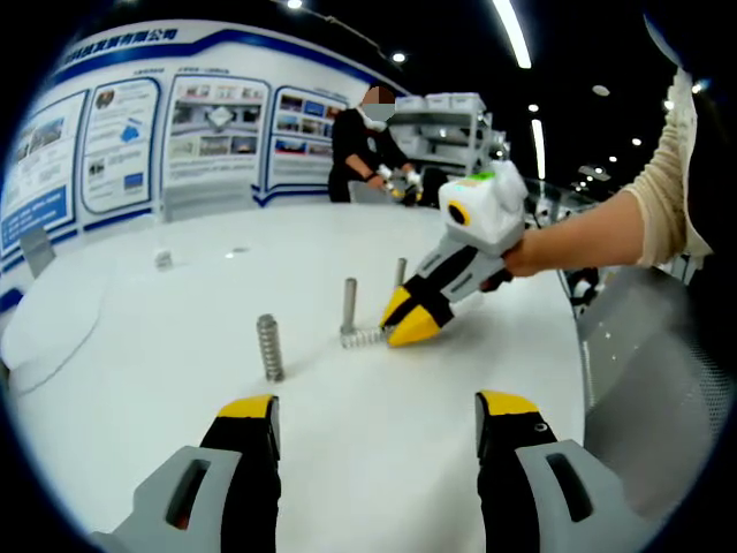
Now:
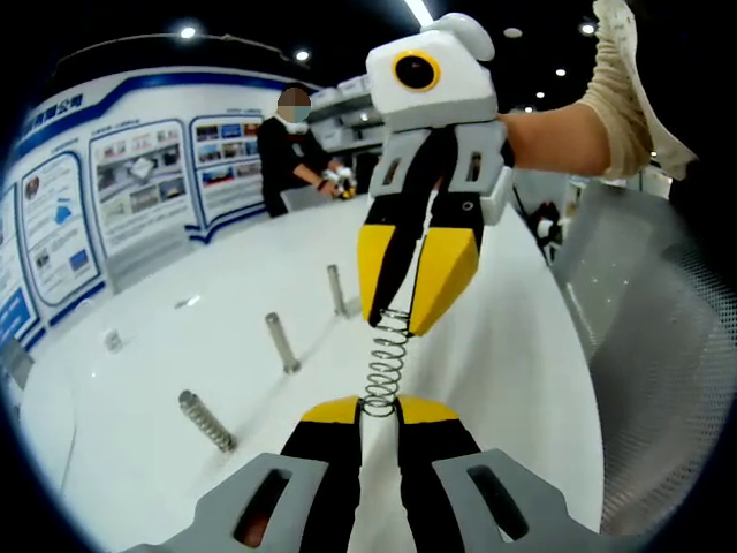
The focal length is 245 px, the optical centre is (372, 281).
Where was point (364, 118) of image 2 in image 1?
[442, 134]
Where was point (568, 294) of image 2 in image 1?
[583, 346]
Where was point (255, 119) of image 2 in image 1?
[339, 104]
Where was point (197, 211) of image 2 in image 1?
[261, 173]
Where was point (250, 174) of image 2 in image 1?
[322, 155]
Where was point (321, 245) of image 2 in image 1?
[383, 241]
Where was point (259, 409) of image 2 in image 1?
[312, 355]
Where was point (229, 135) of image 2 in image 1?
[312, 112]
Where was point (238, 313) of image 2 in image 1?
[300, 274]
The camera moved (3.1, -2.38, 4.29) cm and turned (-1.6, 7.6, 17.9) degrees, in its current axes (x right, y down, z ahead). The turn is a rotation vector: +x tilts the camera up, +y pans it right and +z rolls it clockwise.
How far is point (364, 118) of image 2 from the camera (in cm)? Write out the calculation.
Same point in image 1: (442, 134)
Lens distortion: too large to triangulate
Depth by eye ≈ 324.9 cm
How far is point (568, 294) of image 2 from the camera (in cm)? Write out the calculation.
Same point in image 1: (583, 346)
Lens distortion: too large to triangulate
Depth by eye ≈ 27.8 cm
